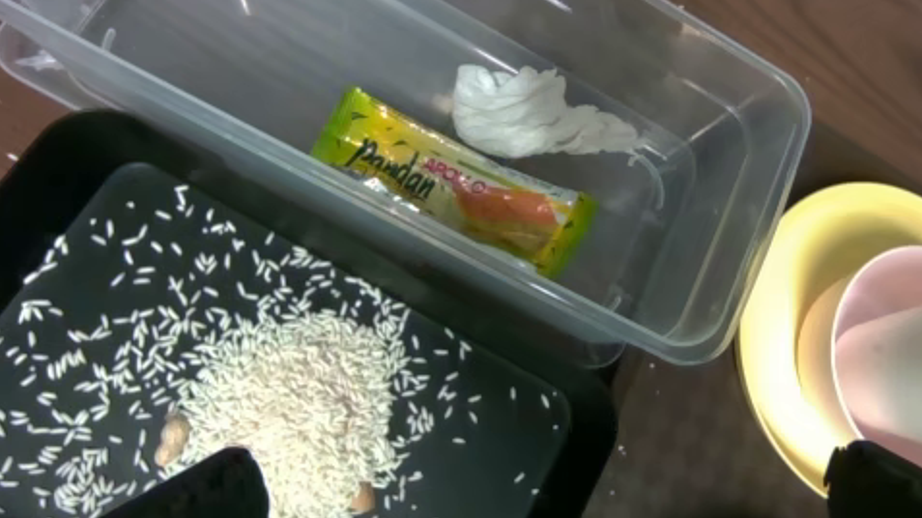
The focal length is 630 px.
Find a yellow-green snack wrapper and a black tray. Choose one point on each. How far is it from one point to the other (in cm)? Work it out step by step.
Yellow-green snack wrapper: at (522, 215), depth: about 31.0 cm
Black tray: at (45, 203), depth: about 26.9 cm
Gap in the image plane: about 20.6 cm
Depth gap = 31.0 - 26.9 = 4.1 cm
Distance = sqrt(gap in the image plane^2 + depth gap^2) = sqrt(20.6^2 + 4.1^2) = 21.0 cm
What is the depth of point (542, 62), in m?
0.337
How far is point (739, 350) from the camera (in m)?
0.339
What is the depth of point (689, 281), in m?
0.274
